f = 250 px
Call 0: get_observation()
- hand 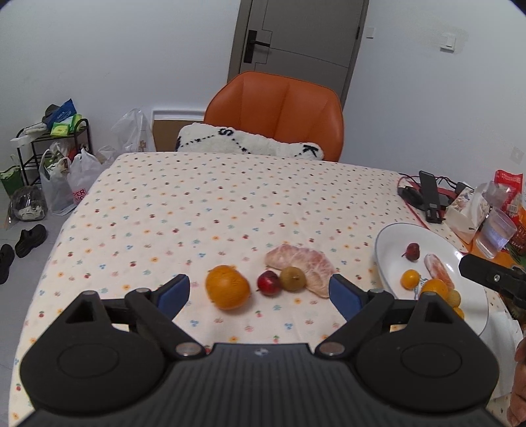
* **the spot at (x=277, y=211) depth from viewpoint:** 0.364 metres
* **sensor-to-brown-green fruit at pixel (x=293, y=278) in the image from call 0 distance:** 0.242 metres
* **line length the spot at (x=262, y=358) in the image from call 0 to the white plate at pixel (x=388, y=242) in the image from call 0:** 0.304 metres
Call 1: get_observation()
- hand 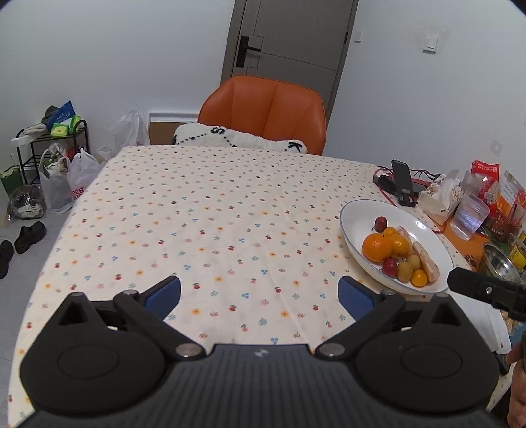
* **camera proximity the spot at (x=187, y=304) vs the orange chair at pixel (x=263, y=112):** The spot at (x=187, y=304)
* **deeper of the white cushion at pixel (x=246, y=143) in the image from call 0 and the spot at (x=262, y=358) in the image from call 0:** The white cushion at pixel (x=246, y=143) in the image from call 0
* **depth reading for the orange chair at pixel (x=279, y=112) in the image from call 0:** 0.802 metres
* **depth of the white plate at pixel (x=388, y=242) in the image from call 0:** 0.305 metres
